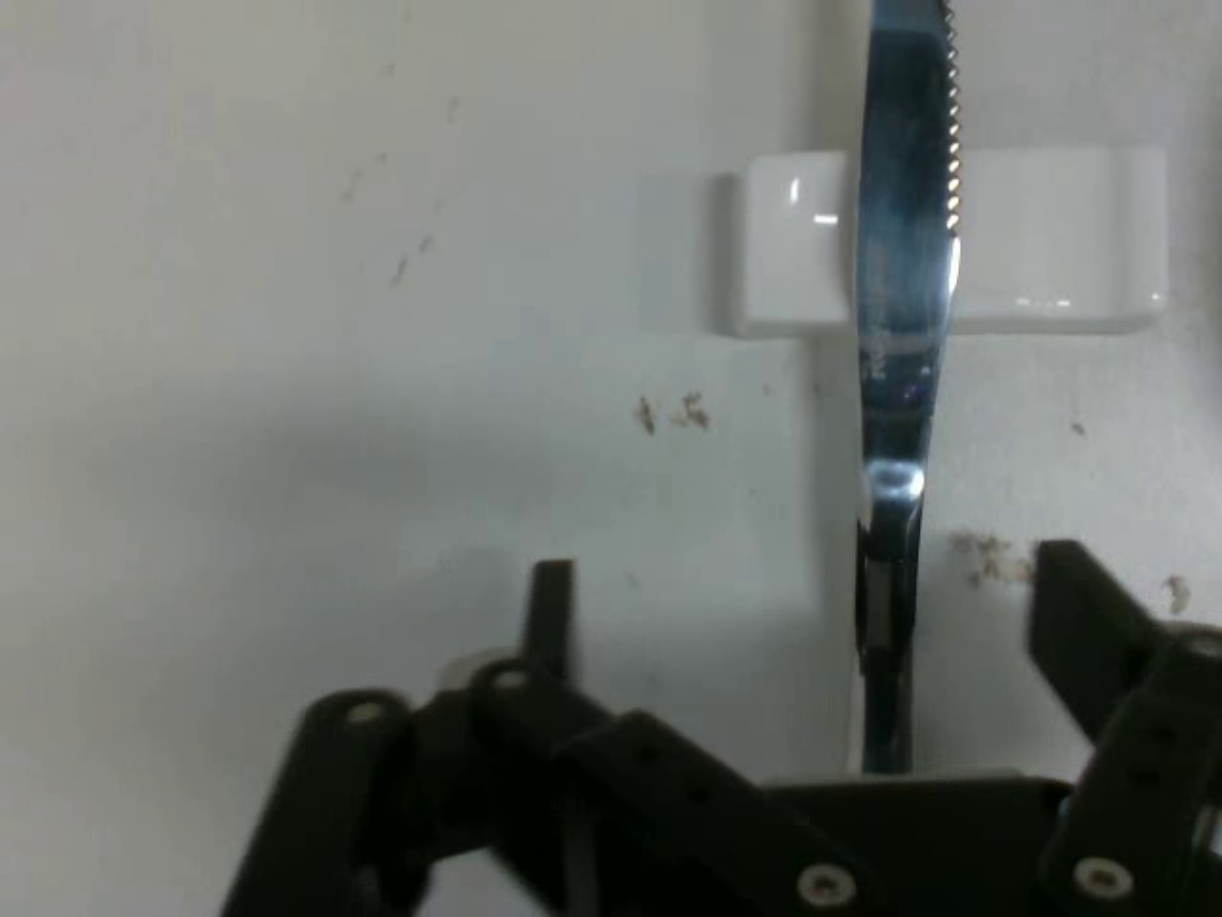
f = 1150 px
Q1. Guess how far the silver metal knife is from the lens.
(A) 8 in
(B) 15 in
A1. A

